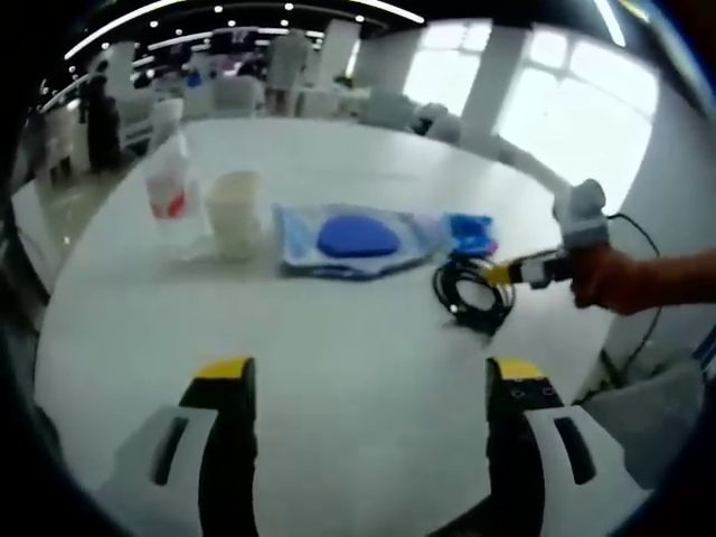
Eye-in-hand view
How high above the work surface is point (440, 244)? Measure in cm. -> Point (440, 244) is 1.6 cm above the work surface.
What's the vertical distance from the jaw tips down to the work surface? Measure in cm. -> The tool tip's height over the work surface is 7.4 cm.
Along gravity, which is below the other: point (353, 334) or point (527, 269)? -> Of point (353, 334) and point (527, 269), point (353, 334) is lower.
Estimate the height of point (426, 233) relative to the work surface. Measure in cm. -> Measured up from the work surface, point (426, 233) is at 2.1 cm.
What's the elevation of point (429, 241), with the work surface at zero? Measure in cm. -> Point (429, 241) is 1.7 cm above the work surface.
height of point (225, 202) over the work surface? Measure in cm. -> Point (225, 202) is 7.5 cm above the work surface.
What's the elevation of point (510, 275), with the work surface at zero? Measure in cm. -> Point (510, 275) is 5.9 cm above the work surface.
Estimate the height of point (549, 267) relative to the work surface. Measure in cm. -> Measured up from the work surface, point (549, 267) is at 10.1 cm.
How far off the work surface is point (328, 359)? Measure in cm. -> Point (328, 359) is 0.0 cm above the work surface.
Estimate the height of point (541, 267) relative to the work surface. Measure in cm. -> Relative to the work surface, the height of point (541, 267) is 9.5 cm.
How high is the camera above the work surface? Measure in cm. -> The lens's height over the work surface is 19.3 cm.
